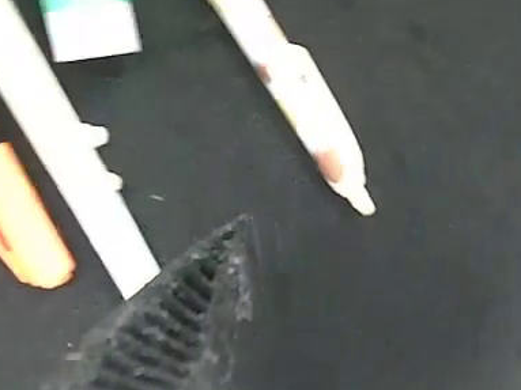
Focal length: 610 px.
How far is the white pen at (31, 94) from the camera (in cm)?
16.1
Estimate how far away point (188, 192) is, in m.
0.18
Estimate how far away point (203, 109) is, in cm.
18.4
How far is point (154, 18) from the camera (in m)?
0.18
